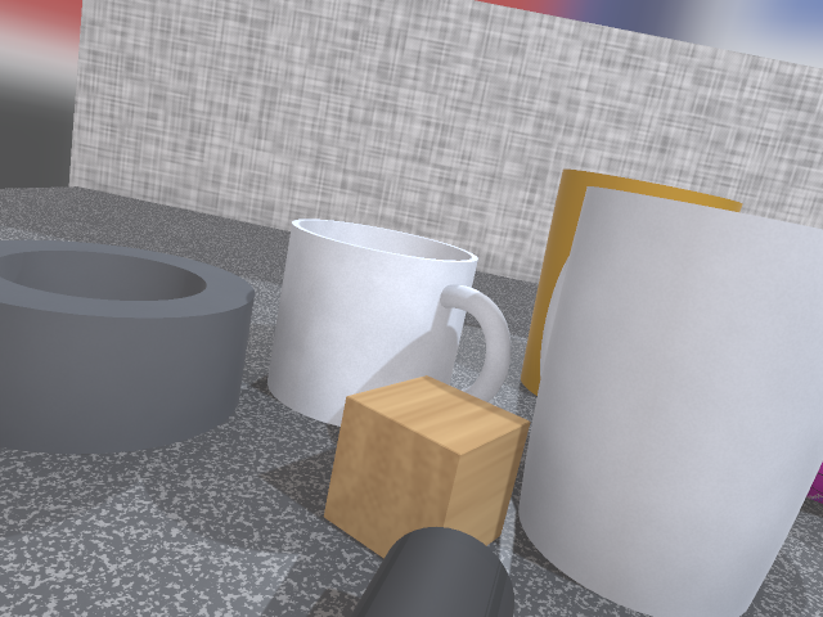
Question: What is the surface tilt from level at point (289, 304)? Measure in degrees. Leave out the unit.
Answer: 90

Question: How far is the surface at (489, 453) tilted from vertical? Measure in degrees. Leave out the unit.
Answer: 0

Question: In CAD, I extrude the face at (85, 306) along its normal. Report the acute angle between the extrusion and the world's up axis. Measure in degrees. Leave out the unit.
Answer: 0

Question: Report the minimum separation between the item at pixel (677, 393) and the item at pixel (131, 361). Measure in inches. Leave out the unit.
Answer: 4.5

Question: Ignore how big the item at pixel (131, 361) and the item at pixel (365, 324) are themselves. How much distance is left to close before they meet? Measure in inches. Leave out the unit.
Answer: 0.6

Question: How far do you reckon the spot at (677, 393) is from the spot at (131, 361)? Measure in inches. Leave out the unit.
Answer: 6.6

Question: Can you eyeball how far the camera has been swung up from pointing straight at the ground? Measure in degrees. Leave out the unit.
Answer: 77

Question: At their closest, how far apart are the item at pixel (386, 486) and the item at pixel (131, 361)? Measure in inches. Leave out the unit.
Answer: 2.6

